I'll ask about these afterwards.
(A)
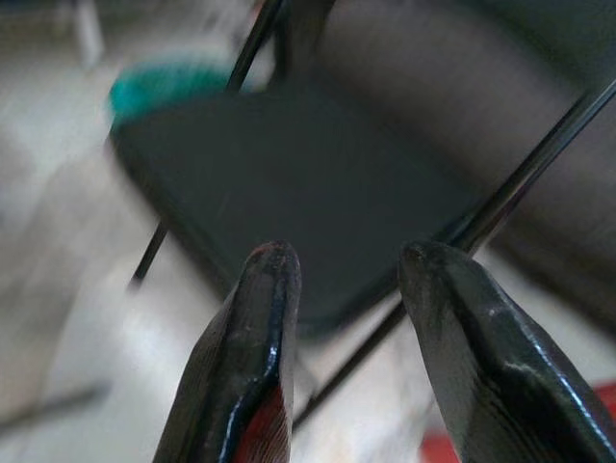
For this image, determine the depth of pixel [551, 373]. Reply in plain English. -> Its depth is about 59 millimetres.
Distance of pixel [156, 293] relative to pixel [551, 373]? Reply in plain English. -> Somewhere around 862 millimetres.
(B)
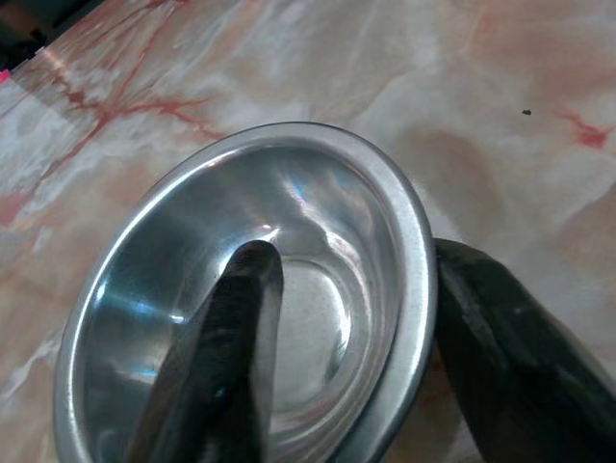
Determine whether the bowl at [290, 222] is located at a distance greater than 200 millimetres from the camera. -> No.
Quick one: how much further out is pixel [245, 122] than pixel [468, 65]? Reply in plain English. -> My estimate is 55 millimetres.
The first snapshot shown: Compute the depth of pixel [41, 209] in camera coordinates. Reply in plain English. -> Approximately 900 millimetres.
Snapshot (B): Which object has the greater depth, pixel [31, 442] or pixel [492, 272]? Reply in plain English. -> Pixel [31, 442], it's more distant.
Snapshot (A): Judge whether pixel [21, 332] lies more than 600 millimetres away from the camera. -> Yes.
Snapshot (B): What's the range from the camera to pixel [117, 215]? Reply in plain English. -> Estimated at 235 millimetres.
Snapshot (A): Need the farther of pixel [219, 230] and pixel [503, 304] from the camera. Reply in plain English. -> The farther one is pixel [219, 230].
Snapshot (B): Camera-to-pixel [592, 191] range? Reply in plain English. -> Approximately 118 millimetres.
